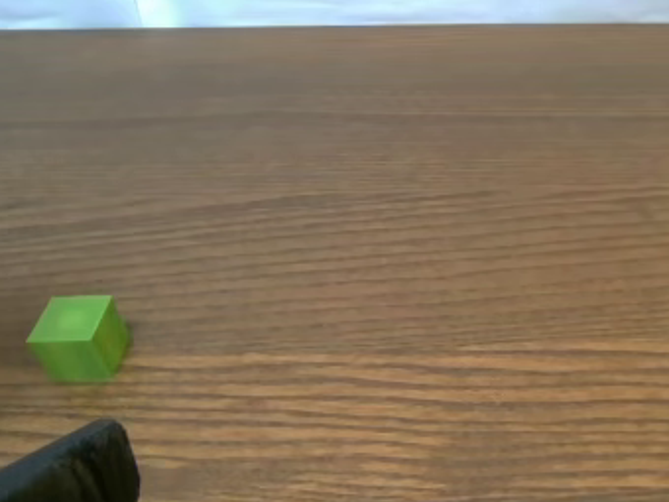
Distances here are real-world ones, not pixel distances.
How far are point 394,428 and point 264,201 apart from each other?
0.580 ft

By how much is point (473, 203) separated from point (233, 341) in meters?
0.156

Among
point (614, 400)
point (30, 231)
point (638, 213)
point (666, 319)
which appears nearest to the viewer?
point (614, 400)

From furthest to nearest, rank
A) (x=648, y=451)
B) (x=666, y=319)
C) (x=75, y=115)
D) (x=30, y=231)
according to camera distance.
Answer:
(x=75, y=115) > (x=30, y=231) > (x=666, y=319) > (x=648, y=451)

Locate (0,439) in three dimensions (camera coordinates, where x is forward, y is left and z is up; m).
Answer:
(0.279, 0.130, -0.075)

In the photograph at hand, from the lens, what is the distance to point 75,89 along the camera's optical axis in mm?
527

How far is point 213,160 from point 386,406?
0.227 meters

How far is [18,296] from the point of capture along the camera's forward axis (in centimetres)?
34.8

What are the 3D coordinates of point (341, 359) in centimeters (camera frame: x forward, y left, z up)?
(29.0, -0.4, -4.8)

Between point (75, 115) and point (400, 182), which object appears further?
point (75, 115)

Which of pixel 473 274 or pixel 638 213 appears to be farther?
pixel 638 213

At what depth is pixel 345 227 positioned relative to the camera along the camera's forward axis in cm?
36.4

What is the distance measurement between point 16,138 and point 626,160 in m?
0.406

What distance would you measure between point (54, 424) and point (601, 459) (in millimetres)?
220

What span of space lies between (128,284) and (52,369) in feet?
0.199

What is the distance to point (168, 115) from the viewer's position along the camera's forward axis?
1.591ft

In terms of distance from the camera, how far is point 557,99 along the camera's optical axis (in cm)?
45.5

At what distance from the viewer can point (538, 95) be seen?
463 millimetres

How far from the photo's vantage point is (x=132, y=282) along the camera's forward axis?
34.7 centimetres

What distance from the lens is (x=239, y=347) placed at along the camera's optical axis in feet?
0.994

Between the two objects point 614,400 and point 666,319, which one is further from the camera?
point 666,319

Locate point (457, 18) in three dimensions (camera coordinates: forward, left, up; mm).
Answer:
(579, -113, 211)

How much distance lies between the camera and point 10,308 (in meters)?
0.341
